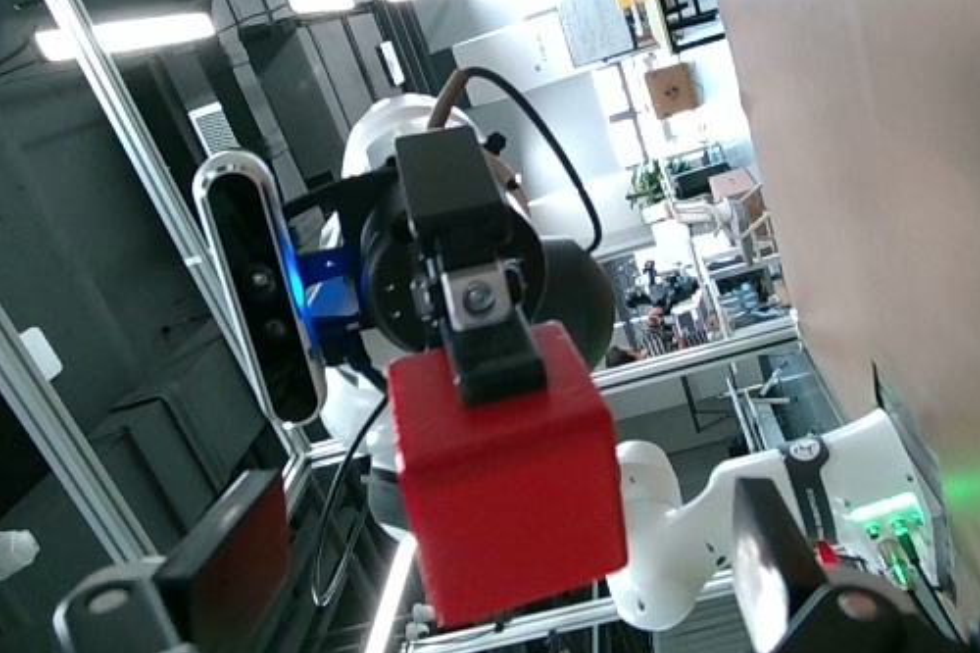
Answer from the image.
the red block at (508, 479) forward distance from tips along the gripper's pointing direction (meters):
0.03
